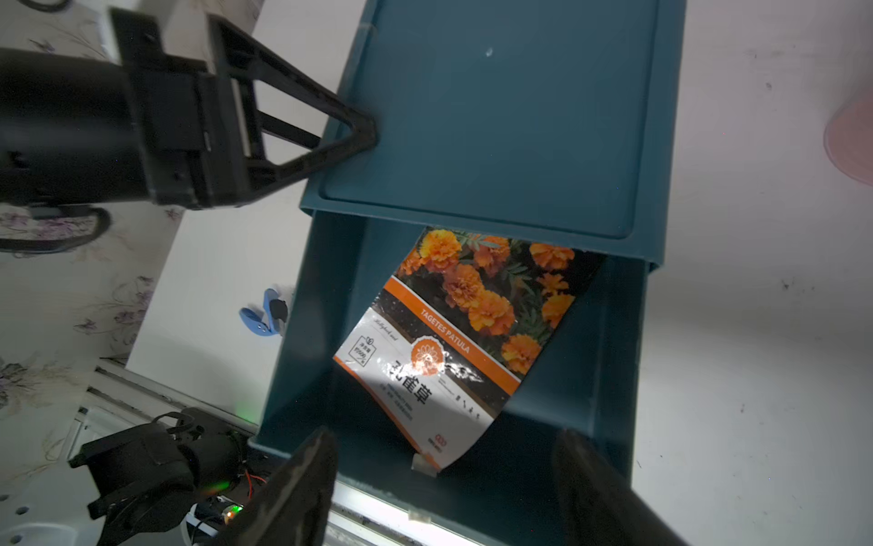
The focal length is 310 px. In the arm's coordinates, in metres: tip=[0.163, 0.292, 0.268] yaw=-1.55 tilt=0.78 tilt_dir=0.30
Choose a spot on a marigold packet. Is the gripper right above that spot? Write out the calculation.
Marigold packet: pixel (441, 349)
Where the gripper would land: (480, 407)
Offset right in the image ~ -0.025 m
Offset up in the image ~ 0.033 m
Image right, in the arm's axes = (cos(yaw), sin(yaw)) = (cos(-1.55), sin(-1.55)) = (0.021, -1.000)
Image up, in the arm's axes = (-sin(yaw), cos(yaw)) = (1.000, 0.021)
Move = offset right * image right + offset up * image up = -0.025 * (0.021, -1.000) + 0.033 * (1.000, 0.021) = (0.032, 0.026) m
Target = tip + move = (0.163, 0.292) + (0.032, 0.026) = (0.195, 0.318) m
Length of the move = sqrt(0.032**2 + 0.026**2) = 0.041 m
Lined up (within 0.02 m)? 0.041 >= 0.02, so no
